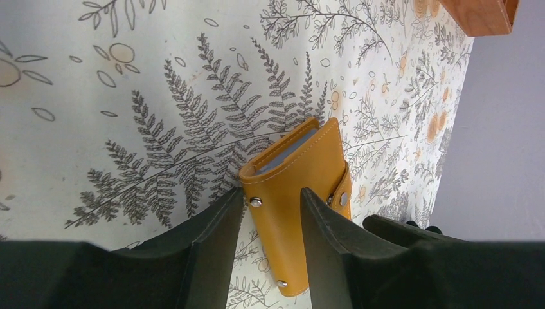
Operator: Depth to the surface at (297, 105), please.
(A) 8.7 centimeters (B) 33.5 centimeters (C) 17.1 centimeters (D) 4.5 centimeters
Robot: C
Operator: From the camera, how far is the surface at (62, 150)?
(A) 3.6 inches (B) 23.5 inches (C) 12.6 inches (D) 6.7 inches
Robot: A
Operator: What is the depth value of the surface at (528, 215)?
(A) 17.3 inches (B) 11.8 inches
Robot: A
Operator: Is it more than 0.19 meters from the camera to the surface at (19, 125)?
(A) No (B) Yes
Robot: A
